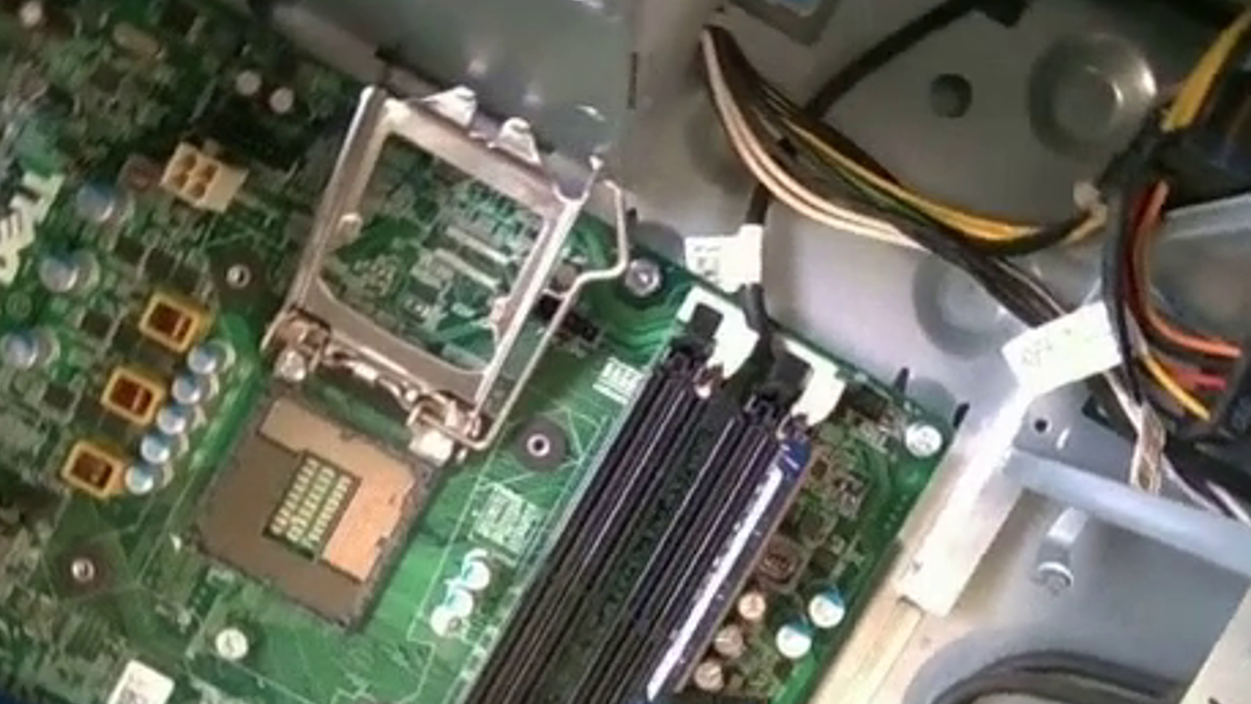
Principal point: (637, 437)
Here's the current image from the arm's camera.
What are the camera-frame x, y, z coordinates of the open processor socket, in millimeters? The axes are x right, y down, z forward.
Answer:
(-74, 14, 240)
